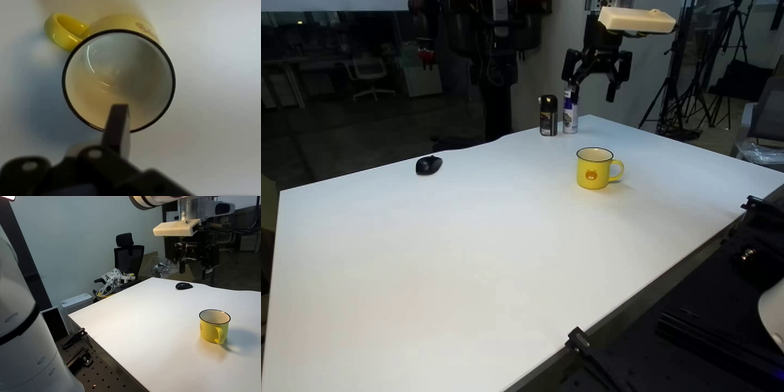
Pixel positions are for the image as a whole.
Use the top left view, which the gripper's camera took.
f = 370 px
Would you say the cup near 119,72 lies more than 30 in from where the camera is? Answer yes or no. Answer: No.
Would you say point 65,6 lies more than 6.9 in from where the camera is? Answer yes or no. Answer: Yes.
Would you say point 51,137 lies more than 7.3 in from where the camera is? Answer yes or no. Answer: Yes.
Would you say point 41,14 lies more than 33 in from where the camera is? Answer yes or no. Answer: No.
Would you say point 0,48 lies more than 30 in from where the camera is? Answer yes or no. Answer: No.
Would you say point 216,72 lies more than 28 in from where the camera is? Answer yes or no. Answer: No.
